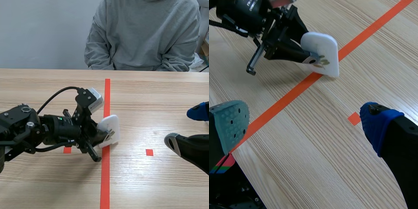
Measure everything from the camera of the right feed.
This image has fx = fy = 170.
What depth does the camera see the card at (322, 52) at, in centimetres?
about 28.6 centimetres

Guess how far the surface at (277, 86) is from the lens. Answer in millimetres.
about 348 millimetres

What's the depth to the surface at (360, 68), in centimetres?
about 33.9 centimetres

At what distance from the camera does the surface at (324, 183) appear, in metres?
about 0.280 metres

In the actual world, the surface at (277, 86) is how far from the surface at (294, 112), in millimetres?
about 68 millimetres

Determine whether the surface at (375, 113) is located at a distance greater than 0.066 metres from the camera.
yes

